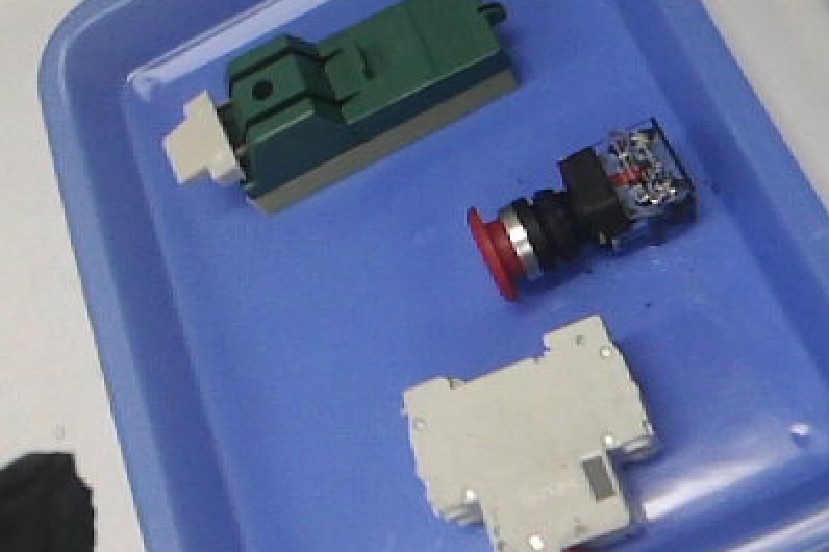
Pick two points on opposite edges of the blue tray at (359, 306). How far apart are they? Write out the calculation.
Physical size ≈ 25.6 cm
Opposite edges: (115, 415), (770, 125)
Size in the image = sqrt((770 - 115)^2 + (415 - 125)^2) = 716 px
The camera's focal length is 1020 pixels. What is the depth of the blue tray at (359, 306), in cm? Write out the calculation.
Distance from the camera = focal length * physical size / size in the image = 1020 * 25.6 / 716 = 36.5 cm
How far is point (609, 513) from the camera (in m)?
0.309
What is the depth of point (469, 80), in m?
0.393
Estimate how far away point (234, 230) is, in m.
0.423
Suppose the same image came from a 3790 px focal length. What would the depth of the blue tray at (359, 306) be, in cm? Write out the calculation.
Distance from the camera = focal length * physical size / size in the image = 3790 * 25.6 / 716 = 135.5 cm
